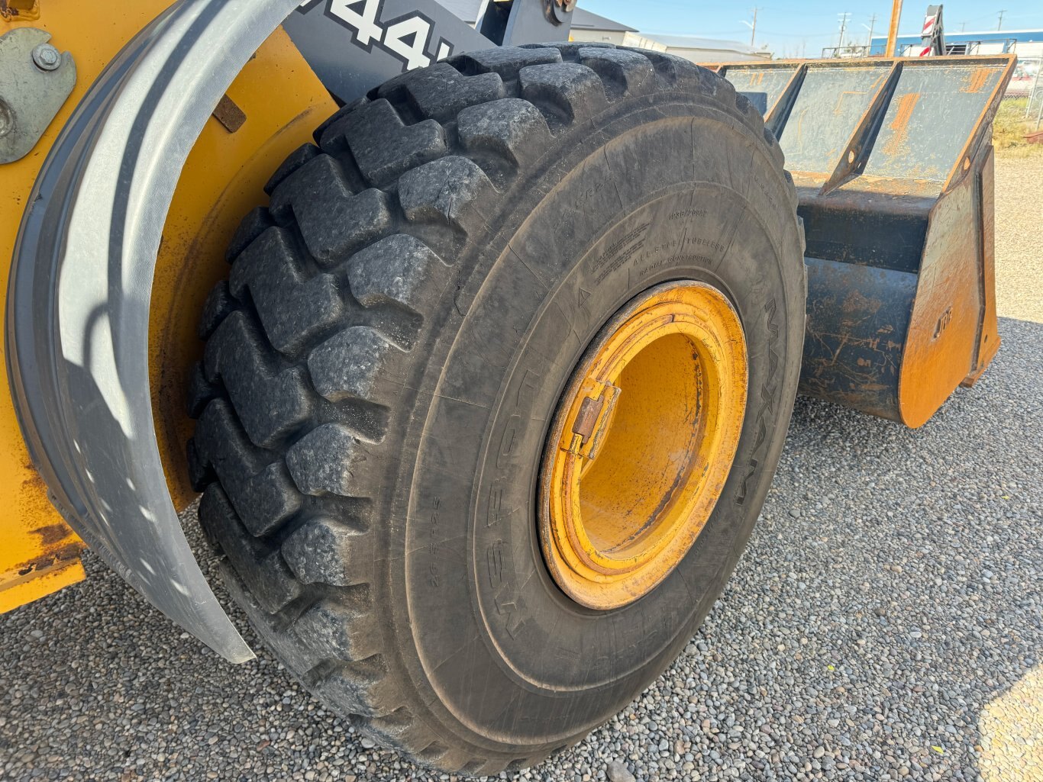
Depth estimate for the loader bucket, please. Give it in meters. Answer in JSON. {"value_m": 3.5}
